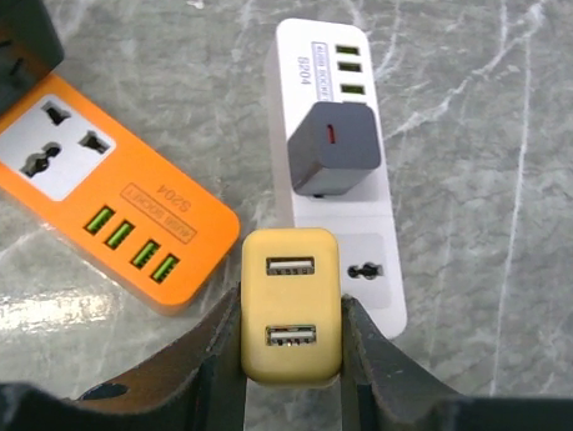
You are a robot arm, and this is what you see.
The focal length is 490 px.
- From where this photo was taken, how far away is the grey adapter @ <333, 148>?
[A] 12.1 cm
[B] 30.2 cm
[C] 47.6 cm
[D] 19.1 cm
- [D]
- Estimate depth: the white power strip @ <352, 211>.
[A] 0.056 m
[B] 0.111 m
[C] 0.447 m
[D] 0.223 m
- [D]
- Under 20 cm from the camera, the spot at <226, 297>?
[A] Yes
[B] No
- [A]
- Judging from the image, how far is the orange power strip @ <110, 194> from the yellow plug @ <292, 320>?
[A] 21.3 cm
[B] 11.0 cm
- [B]
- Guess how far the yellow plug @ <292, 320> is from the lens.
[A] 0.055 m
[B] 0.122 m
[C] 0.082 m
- [B]
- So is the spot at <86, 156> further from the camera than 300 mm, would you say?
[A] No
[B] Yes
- [A]
